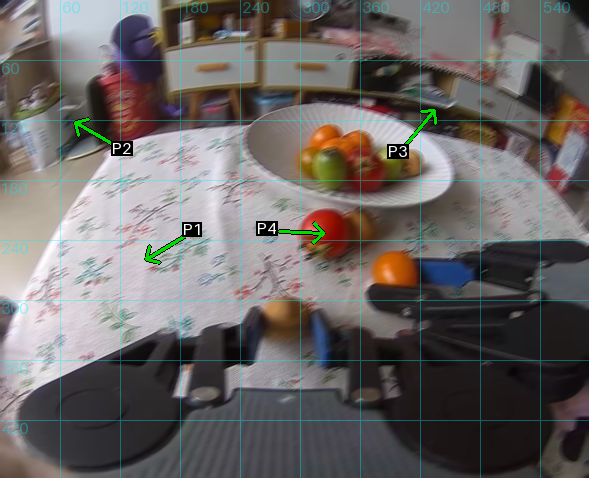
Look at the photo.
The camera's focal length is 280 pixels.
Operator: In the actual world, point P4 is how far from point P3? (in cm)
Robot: 135 cm
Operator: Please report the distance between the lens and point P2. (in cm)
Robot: 104 cm
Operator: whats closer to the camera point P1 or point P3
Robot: Point P1
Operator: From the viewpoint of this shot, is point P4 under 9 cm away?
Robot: No
